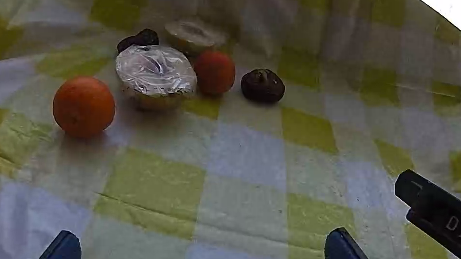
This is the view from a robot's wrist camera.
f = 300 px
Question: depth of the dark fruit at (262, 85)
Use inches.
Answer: 10.6 inches

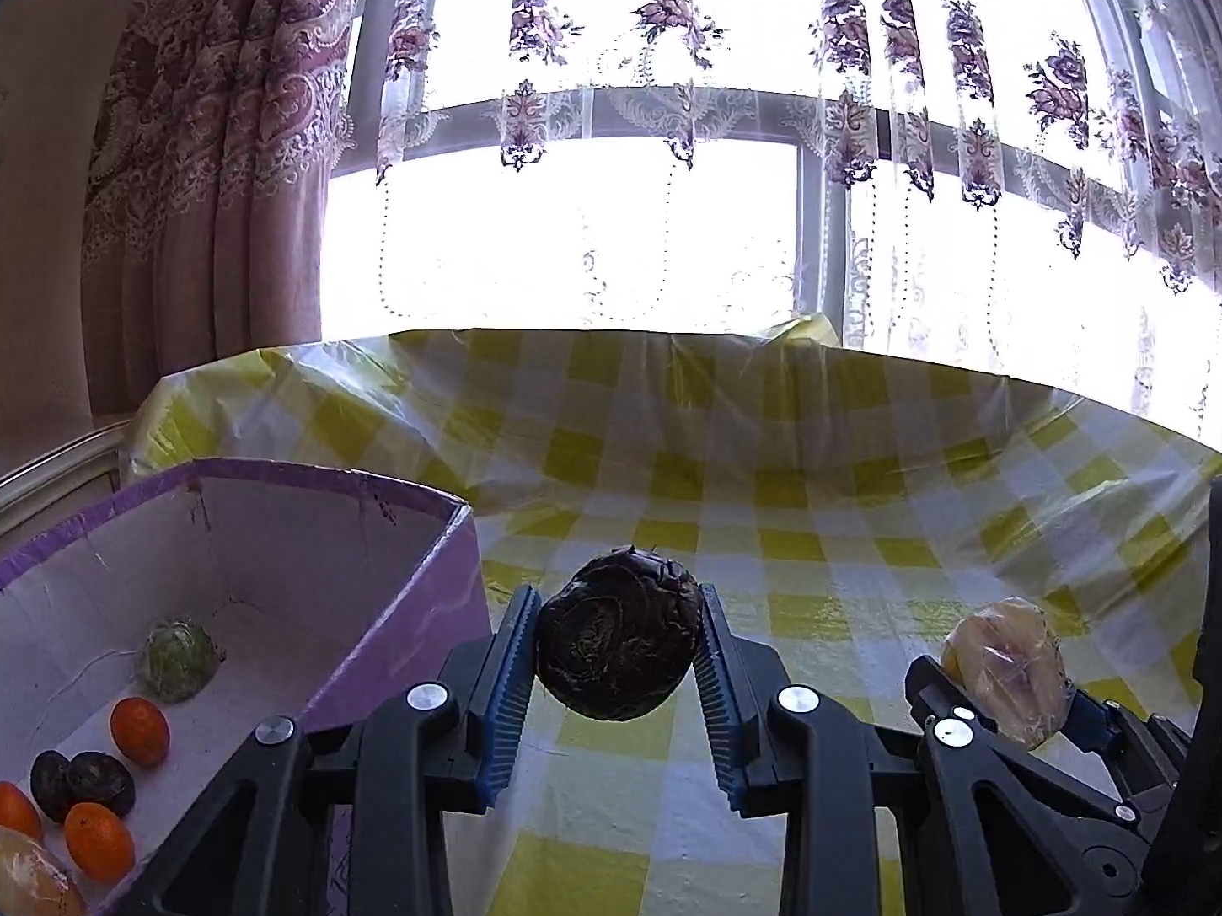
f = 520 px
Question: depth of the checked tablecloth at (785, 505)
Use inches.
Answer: 20.9 inches

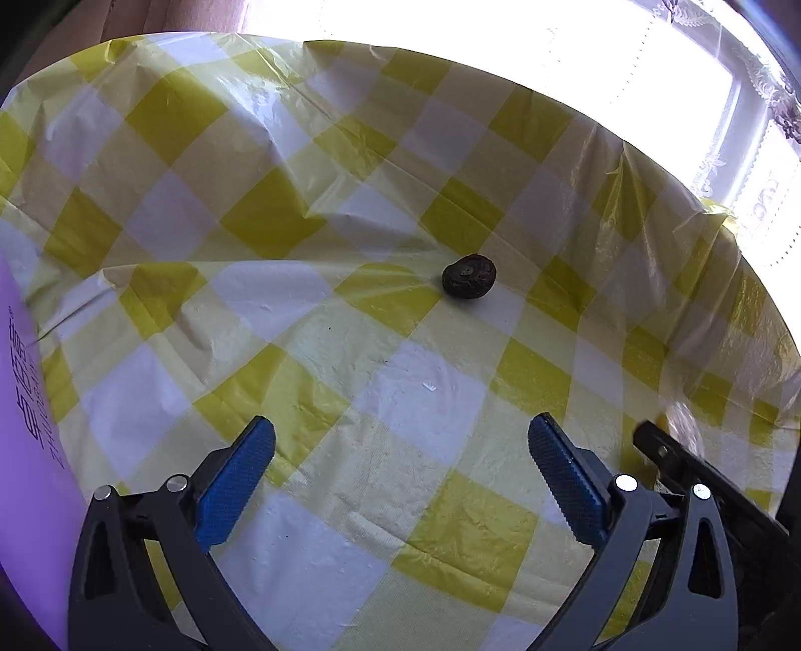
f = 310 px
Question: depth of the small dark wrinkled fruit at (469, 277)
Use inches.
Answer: 8.5 inches

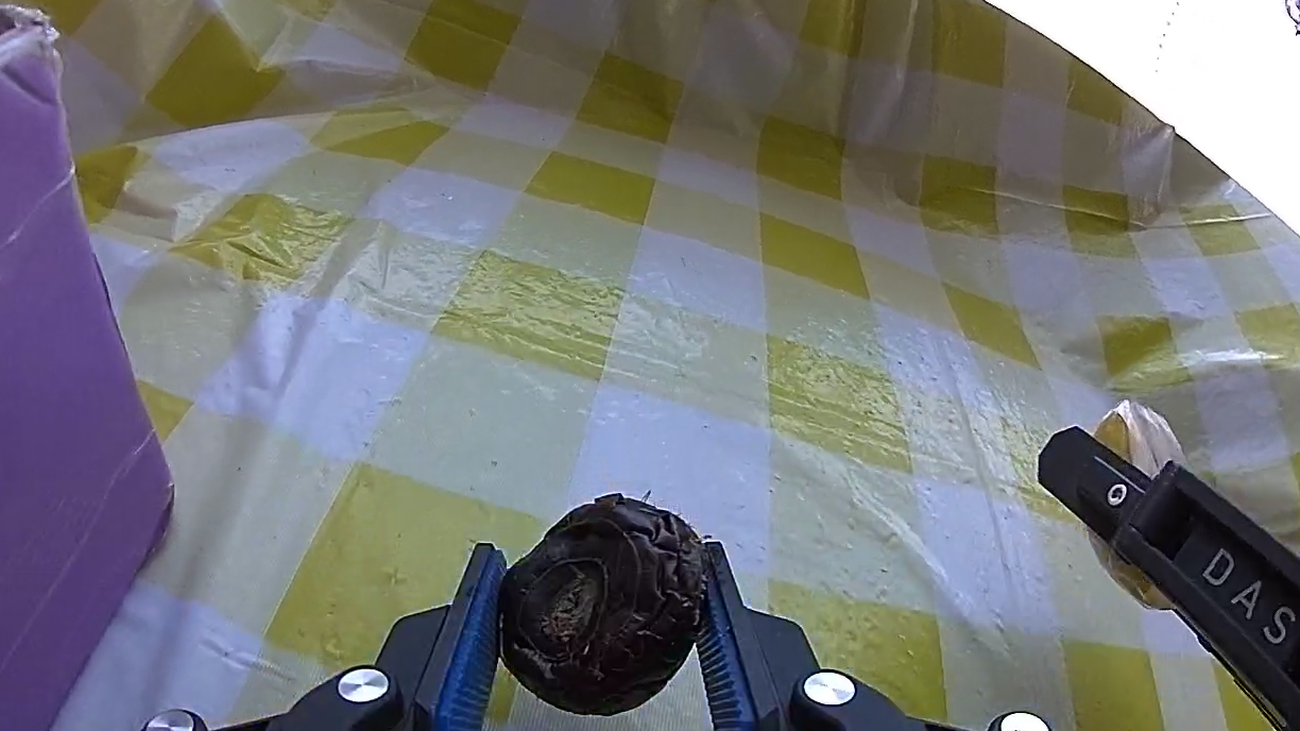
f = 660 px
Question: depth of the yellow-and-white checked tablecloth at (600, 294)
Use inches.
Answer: 9.6 inches

